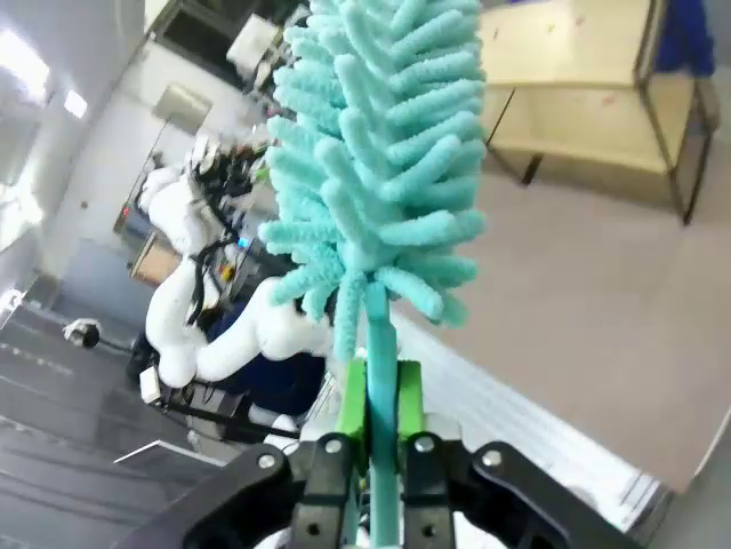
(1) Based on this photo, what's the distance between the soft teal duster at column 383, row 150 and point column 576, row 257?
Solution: 73.4 centimetres
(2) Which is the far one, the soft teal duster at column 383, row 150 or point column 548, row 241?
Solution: point column 548, row 241
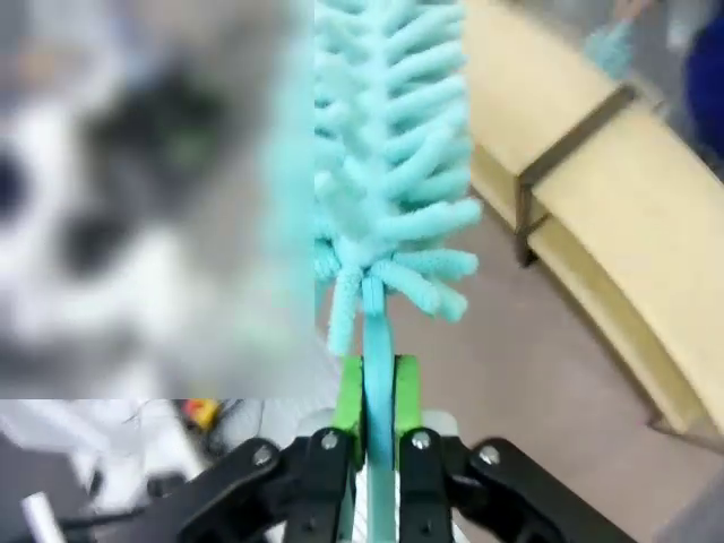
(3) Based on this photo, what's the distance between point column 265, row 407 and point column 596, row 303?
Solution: 82.5 centimetres
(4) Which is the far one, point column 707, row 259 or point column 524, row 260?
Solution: point column 524, row 260
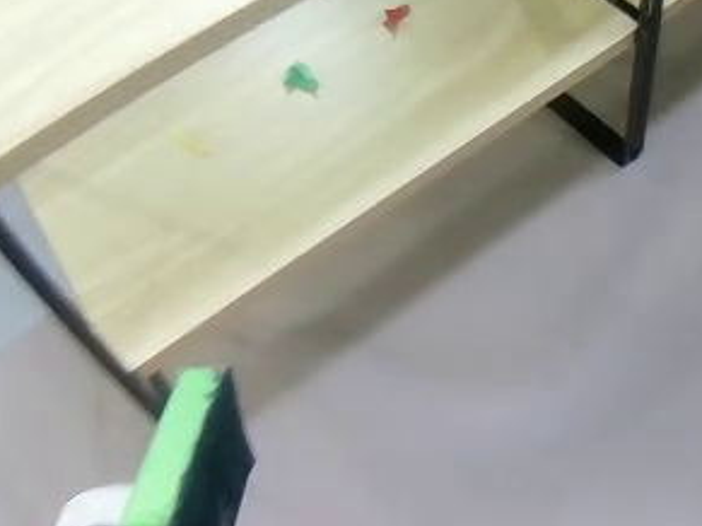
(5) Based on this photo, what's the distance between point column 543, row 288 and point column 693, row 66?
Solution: 26.2 centimetres
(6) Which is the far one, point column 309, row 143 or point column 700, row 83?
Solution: point column 700, row 83
